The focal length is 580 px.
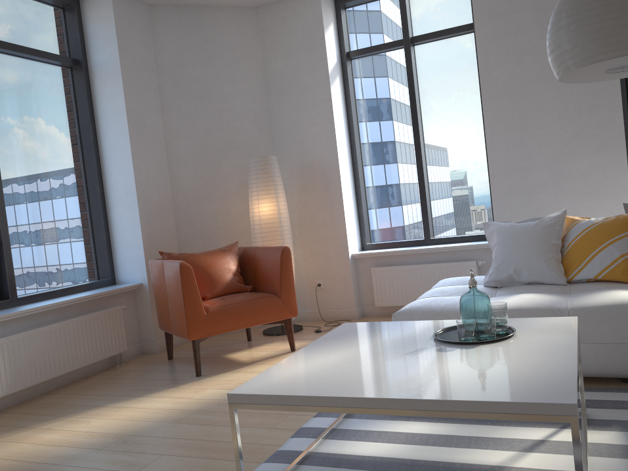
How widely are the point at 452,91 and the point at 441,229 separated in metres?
1.26

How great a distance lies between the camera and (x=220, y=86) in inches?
211

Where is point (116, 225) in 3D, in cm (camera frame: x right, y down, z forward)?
(-166, -8, 491)

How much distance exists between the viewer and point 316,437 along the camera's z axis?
8.57ft

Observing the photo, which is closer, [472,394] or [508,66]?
[472,394]

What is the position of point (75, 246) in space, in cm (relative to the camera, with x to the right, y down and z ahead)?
(-195, 9, 477)

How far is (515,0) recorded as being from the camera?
14.9 ft

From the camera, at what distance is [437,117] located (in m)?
5.33

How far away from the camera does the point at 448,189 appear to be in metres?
5.34

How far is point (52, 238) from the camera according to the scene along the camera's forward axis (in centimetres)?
457

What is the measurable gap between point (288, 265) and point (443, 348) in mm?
2224

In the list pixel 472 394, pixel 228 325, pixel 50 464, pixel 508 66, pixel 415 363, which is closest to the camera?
pixel 472 394

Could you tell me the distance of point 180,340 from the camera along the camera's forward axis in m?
5.12

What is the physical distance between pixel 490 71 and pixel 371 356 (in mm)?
3245

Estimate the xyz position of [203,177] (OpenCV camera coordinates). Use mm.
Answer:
(-1008, -528, 5305)

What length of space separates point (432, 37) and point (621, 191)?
211cm

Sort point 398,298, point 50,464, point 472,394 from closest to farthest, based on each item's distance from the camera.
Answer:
point 472,394
point 50,464
point 398,298

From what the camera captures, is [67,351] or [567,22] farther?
[67,351]

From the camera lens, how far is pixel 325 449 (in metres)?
2.47

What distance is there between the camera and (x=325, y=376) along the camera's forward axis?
203 centimetres

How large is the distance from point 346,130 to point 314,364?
11.9 feet

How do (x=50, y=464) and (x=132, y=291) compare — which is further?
(x=132, y=291)

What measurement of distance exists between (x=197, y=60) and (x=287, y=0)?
3.28 feet
